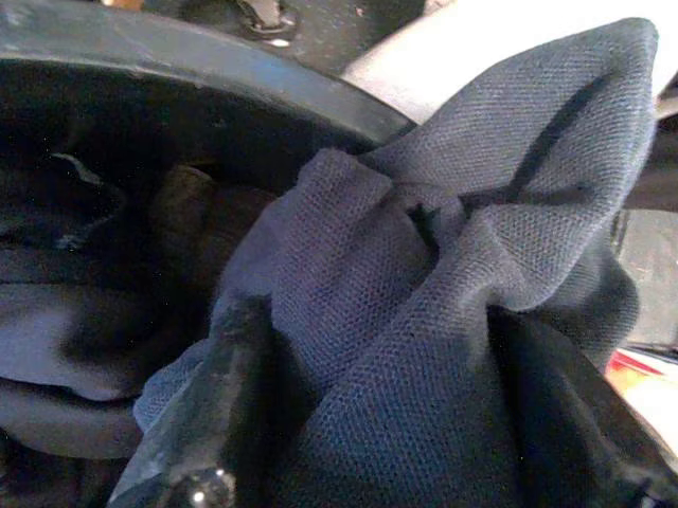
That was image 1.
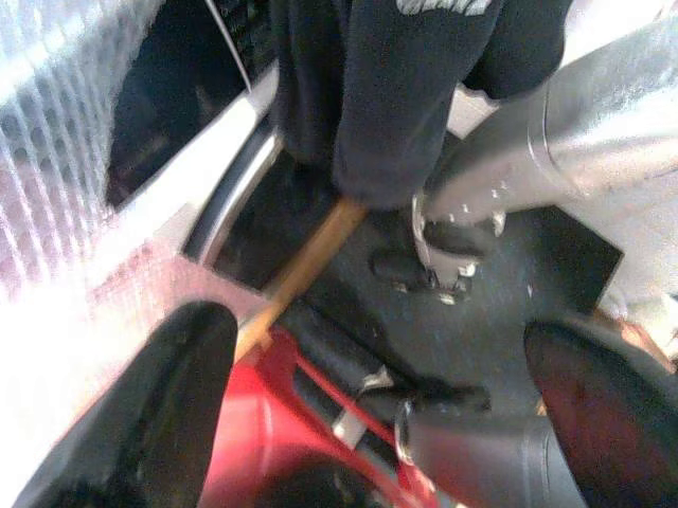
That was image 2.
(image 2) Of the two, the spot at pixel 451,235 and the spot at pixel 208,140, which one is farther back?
The spot at pixel 451,235.

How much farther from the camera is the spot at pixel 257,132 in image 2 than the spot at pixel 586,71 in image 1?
24.5 cm.

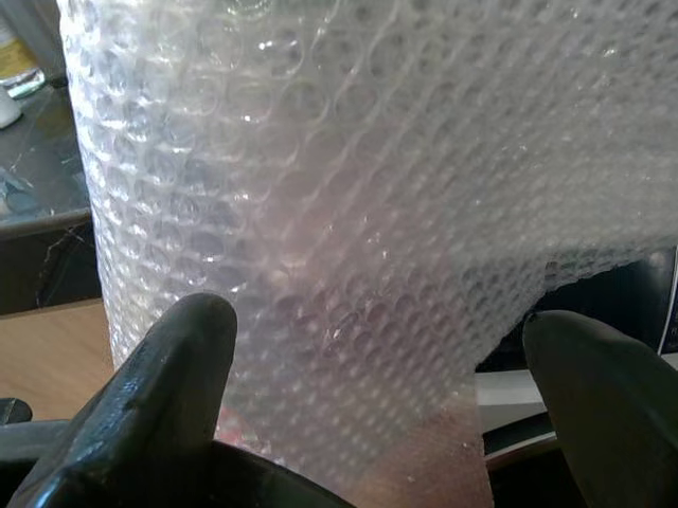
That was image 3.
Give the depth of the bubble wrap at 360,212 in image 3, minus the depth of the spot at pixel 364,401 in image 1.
4.8 cm.

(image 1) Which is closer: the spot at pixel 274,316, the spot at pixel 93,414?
The spot at pixel 274,316.

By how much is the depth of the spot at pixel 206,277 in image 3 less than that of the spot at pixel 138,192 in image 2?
11.8 cm.

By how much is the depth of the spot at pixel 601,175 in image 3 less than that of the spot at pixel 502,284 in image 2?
70.4 cm.

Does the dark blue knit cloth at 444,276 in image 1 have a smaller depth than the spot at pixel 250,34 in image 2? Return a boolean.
True

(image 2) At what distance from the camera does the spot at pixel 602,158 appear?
27.4 cm.

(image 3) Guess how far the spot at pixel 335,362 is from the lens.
14.1 cm.

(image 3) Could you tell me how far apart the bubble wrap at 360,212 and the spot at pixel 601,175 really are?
10.7 cm.

